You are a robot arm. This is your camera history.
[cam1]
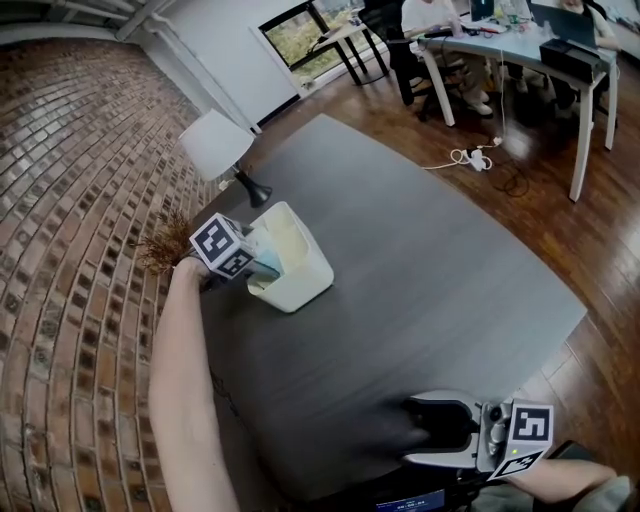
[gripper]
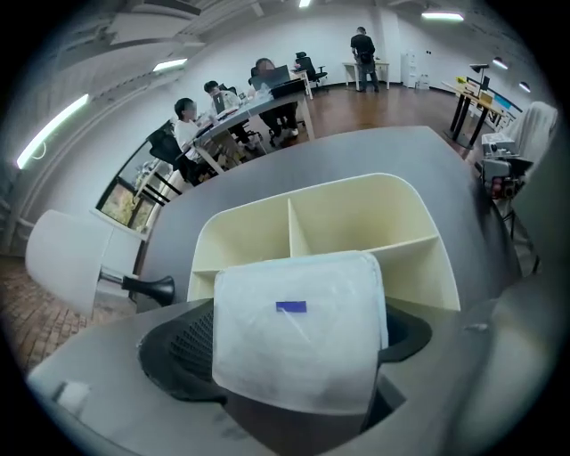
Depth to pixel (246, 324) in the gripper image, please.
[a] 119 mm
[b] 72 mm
[b]
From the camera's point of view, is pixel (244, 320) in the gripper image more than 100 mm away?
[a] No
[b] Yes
[a]
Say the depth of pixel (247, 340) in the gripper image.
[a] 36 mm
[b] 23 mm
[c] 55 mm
[c]
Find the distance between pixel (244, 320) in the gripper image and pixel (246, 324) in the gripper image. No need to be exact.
4 mm.
